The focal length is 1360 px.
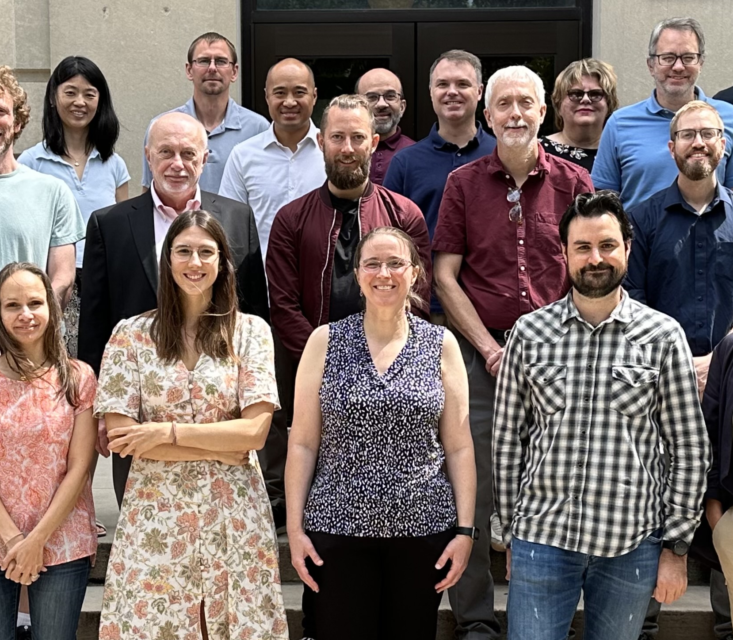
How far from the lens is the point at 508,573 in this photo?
438cm

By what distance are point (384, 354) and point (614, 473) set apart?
770 mm

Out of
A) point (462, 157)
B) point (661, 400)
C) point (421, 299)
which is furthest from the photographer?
point (462, 157)

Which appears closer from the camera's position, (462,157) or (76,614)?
(76,614)

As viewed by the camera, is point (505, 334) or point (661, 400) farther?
point (505, 334)

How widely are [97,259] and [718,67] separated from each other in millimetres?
4383

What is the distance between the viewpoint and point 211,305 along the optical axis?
4.16 m

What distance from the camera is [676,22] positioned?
571 cm

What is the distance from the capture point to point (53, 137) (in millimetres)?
5933

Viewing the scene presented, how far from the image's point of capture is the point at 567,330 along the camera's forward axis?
3973 mm

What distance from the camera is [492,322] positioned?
4.98 m

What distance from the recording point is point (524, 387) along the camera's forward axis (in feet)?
13.2

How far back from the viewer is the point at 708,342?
4865mm

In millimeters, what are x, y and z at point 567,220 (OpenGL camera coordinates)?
(592, 292, -4012)

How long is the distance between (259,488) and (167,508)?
0.29m

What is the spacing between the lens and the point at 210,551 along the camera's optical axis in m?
4.08

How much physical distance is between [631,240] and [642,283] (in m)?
0.68

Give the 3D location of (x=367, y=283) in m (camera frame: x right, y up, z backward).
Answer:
(0.00, 0.11, -4.06)

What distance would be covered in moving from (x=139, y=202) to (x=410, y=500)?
64.5 inches

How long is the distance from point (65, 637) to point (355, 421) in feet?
3.57

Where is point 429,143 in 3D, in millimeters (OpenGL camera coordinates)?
(259, 718, -5579)

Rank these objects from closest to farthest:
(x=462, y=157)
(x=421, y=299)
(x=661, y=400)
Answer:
(x=661, y=400) < (x=421, y=299) < (x=462, y=157)

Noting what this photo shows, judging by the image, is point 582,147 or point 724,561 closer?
point 724,561
